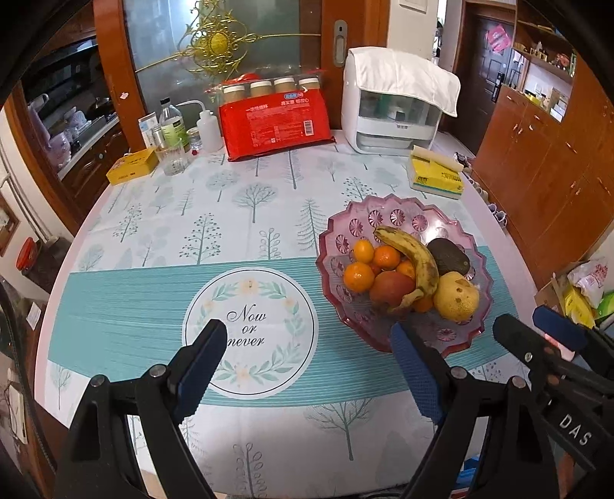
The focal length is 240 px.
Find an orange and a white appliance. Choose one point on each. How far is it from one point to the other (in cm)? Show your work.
Orange: pixel (359, 278), depth ~ 30.6 cm
White appliance: pixel (397, 94), depth ~ 40.6 cm
Gap in the image plane ~ 42.0 cm
Depth gap = 40.6 - 30.6 = 10.0 cm
Straight-line distance = sqrt(gap in the image plane**2 + depth gap**2) = sqrt(42.0**2 + 10.0**2) = 43.2 cm
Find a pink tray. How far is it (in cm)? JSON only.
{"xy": [425, 222], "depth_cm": 37.7}
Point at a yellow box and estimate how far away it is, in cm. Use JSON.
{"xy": [135, 165], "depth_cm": 54.0}
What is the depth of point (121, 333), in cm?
30.2
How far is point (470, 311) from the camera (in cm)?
24.7
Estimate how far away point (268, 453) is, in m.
0.22
